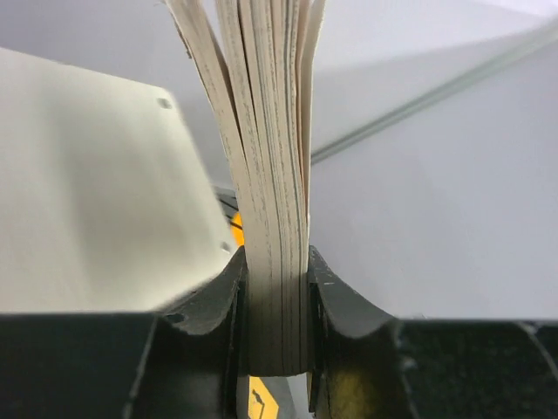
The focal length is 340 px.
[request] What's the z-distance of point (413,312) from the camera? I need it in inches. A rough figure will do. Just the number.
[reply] 33
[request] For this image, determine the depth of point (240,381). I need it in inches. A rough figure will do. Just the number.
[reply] 4
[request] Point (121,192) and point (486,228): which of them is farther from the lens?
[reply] point (486,228)
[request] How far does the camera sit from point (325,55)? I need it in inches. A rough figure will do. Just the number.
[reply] 25
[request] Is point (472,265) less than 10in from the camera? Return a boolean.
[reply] false
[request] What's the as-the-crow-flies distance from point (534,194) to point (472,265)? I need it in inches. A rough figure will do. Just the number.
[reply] 8
